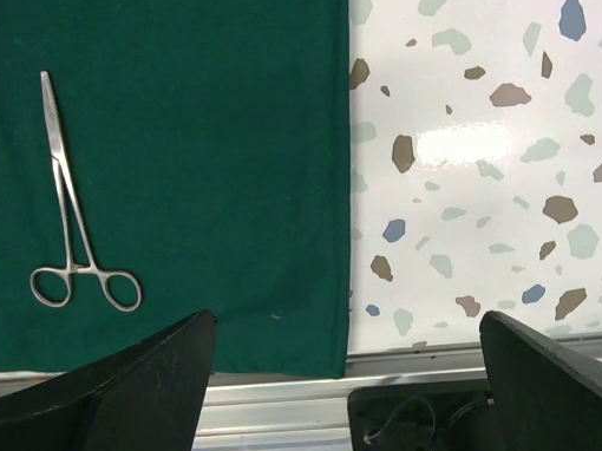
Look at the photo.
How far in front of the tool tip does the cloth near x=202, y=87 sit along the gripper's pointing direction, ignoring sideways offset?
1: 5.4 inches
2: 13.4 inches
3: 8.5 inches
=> 1
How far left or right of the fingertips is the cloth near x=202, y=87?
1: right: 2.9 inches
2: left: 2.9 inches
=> 2
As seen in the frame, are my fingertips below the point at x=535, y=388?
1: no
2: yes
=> 1
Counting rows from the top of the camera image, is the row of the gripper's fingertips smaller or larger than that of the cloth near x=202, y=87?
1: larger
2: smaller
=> 1
